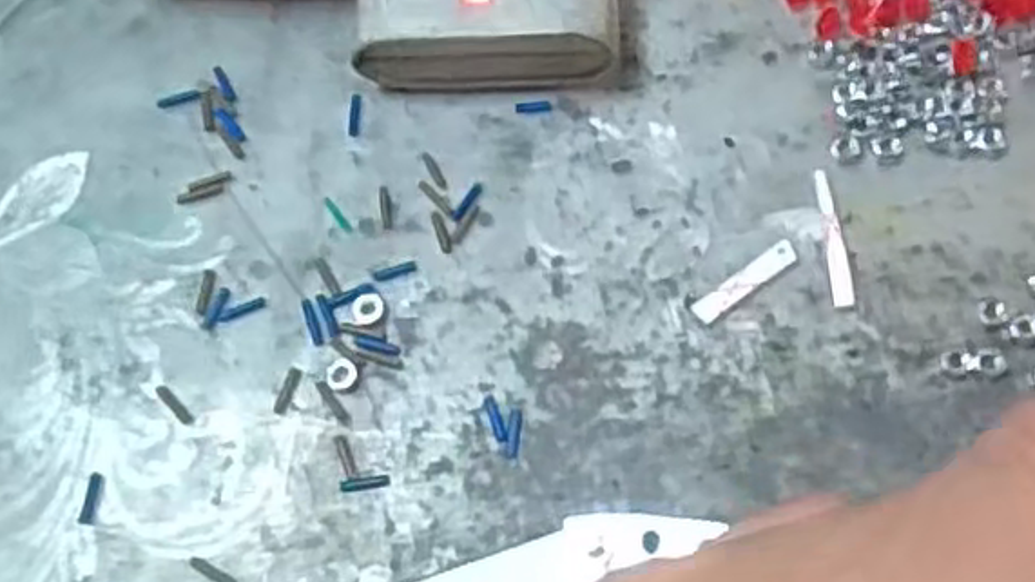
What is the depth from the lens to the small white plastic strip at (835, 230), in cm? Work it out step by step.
Edges: (822, 169), (846, 309)
Real size parallel to the image plane ≈ 3.3 cm
Size in pixels = √((846 − 822)² + (309 − 169)²) = 142 px
Focal length ≈ 1150 px
Distance from the camera = focal length × real size ÷ size in pixels = 1150 × 3.3 ÷ 142 = 26.7 cm
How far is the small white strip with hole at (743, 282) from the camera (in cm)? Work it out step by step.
Edges: (695, 318), (793, 246)
Real size parallel to the image plane ≈ 2.8 cm
Size in pixels = √((793 − 695)² + (318 − 246)²) = 122 px
Distance from the camera = focal length × real size ÷ size in pixels = 1150 × 2.8 ÷ 122 = 26.4 cm
